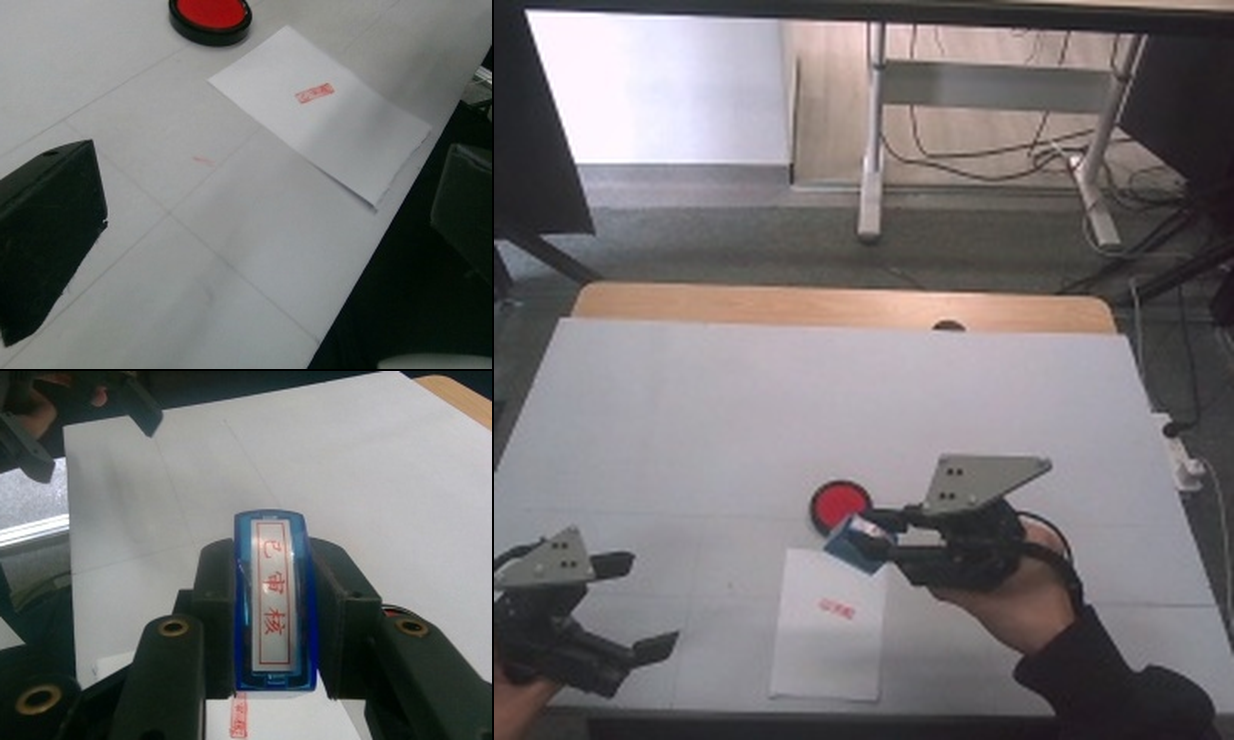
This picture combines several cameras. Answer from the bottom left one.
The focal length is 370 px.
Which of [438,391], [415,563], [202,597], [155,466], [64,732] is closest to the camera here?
[64,732]

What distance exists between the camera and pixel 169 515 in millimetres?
356

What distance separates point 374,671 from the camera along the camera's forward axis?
76 millimetres

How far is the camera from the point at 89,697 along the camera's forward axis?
0.209 feet

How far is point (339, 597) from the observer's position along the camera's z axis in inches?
3.00

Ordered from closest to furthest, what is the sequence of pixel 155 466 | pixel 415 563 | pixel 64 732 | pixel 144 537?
pixel 64 732, pixel 415 563, pixel 144 537, pixel 155 466

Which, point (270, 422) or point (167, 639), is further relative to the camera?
point (270, 422)

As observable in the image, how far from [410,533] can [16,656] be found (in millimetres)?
352

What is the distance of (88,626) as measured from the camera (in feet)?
0.908

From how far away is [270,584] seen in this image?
0.300 ft

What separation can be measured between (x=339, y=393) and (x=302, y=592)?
0.498 meters

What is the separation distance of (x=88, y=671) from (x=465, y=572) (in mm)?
306

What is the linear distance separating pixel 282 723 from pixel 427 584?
16.5 cm

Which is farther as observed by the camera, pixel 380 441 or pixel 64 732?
pixel 380 441

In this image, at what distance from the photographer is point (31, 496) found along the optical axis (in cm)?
147.0

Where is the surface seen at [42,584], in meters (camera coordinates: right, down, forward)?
(-0.675, 0.095, 1.198)

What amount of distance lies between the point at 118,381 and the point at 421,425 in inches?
14.59

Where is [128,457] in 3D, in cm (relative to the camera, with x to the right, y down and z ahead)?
(-13.6, -11.3, 41.9)

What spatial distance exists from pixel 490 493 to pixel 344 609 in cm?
38.6

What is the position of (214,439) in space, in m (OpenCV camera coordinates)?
(-0.038, -0.141, 0.441)

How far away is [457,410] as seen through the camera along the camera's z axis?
1.585 feet

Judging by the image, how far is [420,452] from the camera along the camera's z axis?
0.422 meters

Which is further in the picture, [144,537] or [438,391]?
[438,391]
